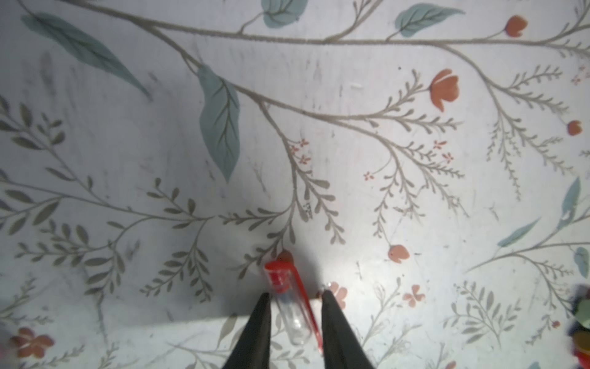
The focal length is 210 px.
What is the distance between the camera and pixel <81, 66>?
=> Somewhere near 71 millimeters.
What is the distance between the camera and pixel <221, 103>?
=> Estimated at 79 millimeters.
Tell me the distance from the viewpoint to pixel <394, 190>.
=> Roughly 97 millimeters from the viewpoint.
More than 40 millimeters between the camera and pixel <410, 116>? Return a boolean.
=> True
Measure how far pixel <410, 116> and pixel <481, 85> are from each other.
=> Best guess: 37 millimeters.
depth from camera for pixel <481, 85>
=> About 94 millimeters.
